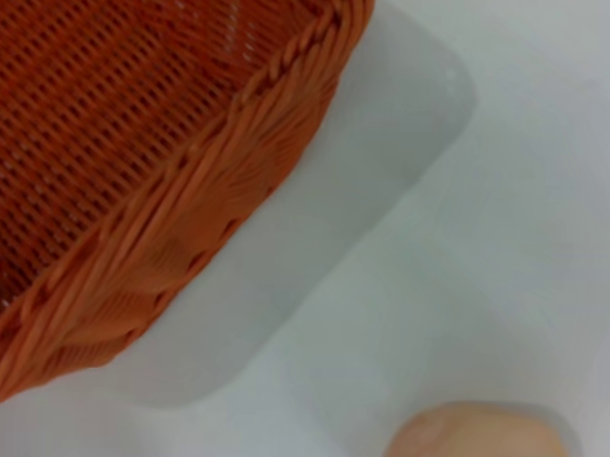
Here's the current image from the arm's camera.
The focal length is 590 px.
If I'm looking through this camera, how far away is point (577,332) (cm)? Its depth is about 22.7 cm.
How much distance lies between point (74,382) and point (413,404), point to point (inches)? Estimated: 5.4 in.
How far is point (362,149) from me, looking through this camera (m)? About 0.261 m.
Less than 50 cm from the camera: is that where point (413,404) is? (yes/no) yes
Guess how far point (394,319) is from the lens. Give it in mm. Its depth is about 236 mm.
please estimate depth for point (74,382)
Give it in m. Approximately 0.247 m.
